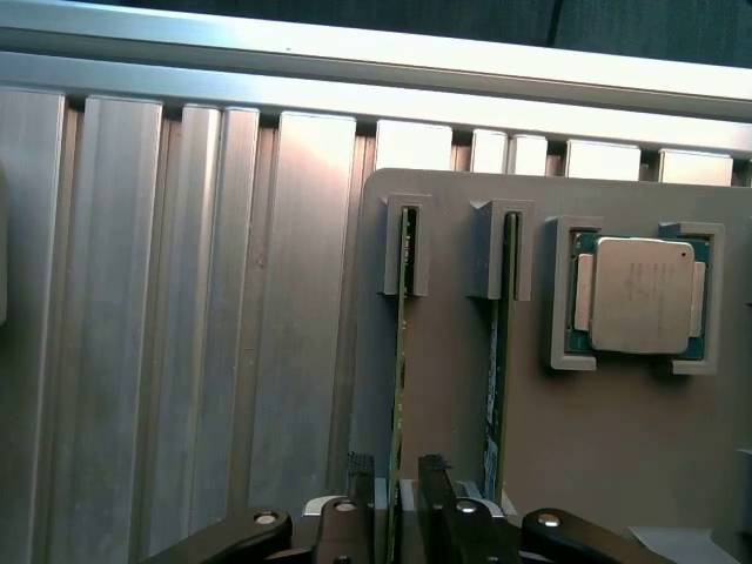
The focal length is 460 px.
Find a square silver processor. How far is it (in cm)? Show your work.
Location: (640, 310)
Opposite edges: (638, 353), (645, 238)
Apparent span = √((645 - 638)² + (353 - 238)²) = 115 px
Real span ≈ 4.3 cm
Depth = focal length × real span / apparent span = 460 × 4.3 / 115 = 17.2 cm
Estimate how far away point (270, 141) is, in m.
0.193
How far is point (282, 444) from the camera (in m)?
0.191
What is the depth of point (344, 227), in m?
0.191
